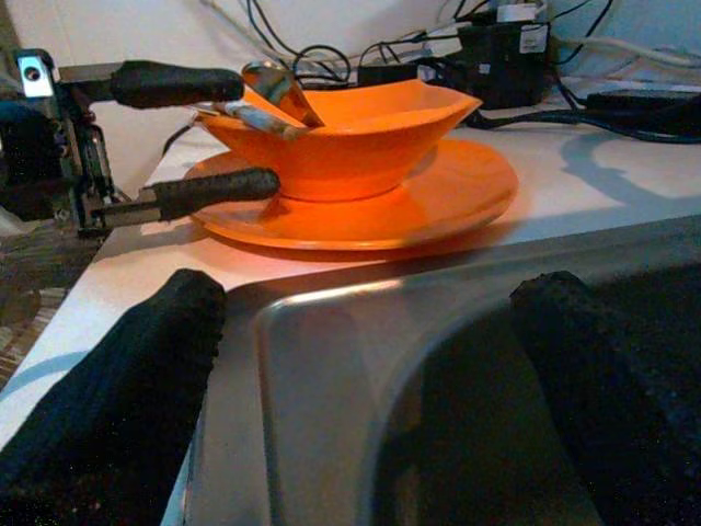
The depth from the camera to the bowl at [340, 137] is twenty-one centimetres.
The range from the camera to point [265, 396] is fourteen centimetres.
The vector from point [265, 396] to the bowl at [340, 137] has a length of thirteen centimetres.
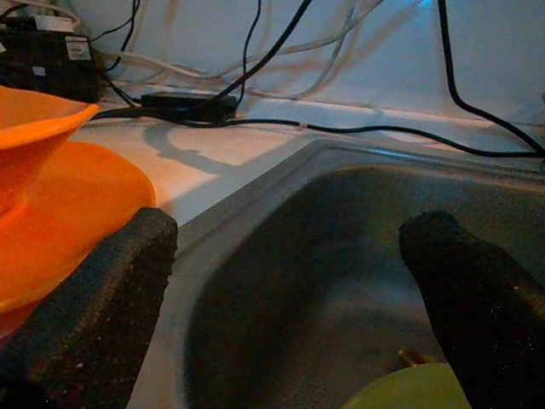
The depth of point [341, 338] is thirty-five centimetres.
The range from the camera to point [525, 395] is six centimetres.
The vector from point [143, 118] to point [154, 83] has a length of ten centimetres.
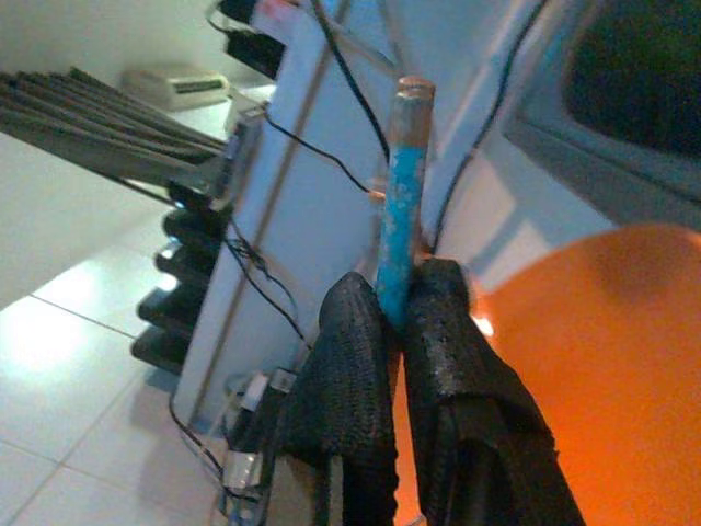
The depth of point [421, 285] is nine centimetres.
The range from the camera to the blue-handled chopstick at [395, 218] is nine centimetres.
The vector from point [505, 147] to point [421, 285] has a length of thirty-four centimetres.
